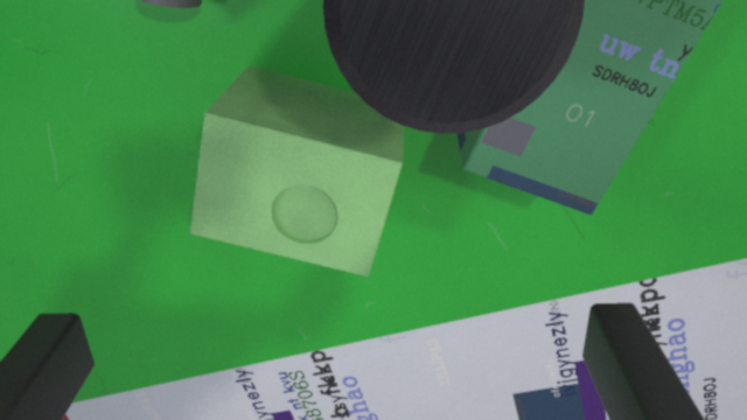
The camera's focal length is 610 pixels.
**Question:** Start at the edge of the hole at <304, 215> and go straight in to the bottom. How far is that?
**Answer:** 3 mm

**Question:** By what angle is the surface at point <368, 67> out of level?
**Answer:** 0°

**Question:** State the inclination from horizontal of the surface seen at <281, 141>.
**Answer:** 0°

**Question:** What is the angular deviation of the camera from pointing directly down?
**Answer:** 28°

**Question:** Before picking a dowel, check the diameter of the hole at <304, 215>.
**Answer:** 25 mm

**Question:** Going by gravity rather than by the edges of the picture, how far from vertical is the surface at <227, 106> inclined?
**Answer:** 0°

